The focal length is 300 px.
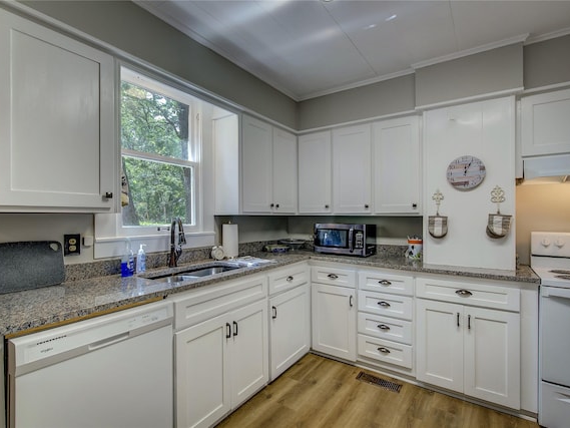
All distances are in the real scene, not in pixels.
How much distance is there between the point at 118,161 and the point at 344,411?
7.20 feet

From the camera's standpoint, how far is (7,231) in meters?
1.49

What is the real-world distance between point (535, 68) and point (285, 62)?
1915mm

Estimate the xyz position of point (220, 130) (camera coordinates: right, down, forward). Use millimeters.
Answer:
(-585, -757, 2673)

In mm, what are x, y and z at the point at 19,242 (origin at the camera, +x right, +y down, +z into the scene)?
(-1397, 148, 1517)

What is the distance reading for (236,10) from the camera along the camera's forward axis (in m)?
1.89

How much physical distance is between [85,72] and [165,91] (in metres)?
0.85

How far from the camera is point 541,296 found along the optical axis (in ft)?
6.41

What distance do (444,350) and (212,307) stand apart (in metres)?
1.76

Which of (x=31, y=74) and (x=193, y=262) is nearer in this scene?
(x=31, y=74)

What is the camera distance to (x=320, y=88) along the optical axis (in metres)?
3.17

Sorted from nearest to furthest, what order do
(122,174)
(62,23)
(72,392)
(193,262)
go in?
1. (72,392)
2. (62,23)
3. (122,174)
4. (193,262)

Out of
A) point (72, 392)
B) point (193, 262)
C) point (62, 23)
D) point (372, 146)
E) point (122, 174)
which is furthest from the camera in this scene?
point (372, 146)

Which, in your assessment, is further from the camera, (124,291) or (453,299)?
(453,299)

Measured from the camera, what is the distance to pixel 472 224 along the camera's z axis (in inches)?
93.9

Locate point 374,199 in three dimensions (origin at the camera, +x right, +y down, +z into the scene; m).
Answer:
(0.87, -0.14, 2.92)

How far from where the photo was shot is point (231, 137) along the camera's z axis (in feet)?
8.60

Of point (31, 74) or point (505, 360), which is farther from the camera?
point (505, 360)

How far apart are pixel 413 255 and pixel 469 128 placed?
1137 mm

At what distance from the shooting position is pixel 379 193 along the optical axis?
9.47ft

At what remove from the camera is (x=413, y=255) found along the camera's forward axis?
106 inches

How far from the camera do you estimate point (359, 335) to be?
2.61m

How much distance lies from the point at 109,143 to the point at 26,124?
1.22 ft
